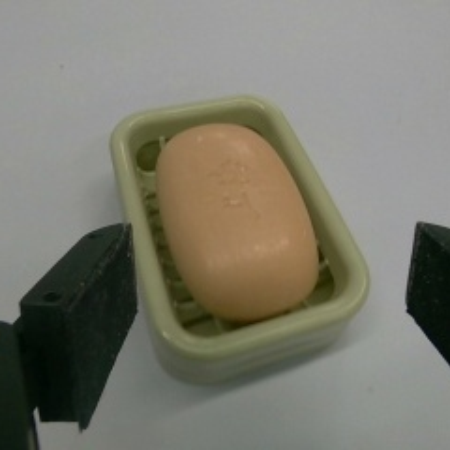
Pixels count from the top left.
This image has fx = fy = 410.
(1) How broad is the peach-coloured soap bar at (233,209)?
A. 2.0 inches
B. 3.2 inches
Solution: A
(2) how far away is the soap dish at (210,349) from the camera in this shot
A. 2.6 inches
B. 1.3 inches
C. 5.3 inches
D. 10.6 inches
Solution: C
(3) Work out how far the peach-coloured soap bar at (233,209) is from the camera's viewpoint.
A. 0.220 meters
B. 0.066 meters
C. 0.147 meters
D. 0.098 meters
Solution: C
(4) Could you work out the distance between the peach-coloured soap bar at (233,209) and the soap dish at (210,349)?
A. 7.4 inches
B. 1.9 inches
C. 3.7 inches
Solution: B
